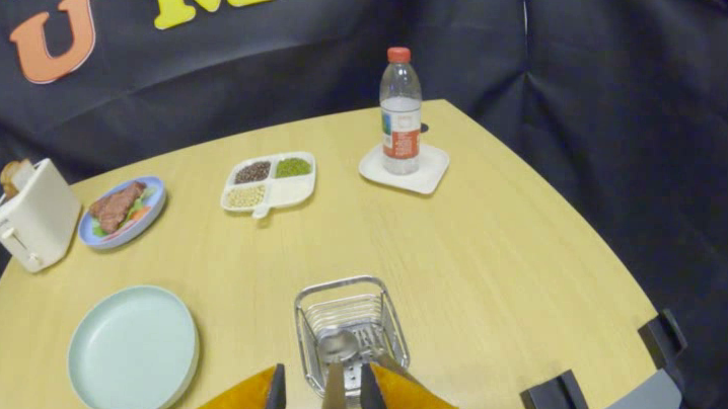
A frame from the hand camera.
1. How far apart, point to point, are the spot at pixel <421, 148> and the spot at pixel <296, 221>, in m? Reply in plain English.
Somewhere around 0.265 m.
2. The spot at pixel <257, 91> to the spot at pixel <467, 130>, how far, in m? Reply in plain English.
That's roughly 0.560 m.
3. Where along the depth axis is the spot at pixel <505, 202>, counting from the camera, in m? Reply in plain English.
Somewhere near 0.446 m.
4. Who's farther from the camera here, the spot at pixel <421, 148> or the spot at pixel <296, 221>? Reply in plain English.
The spot at pixel <421, 148>, by depth.
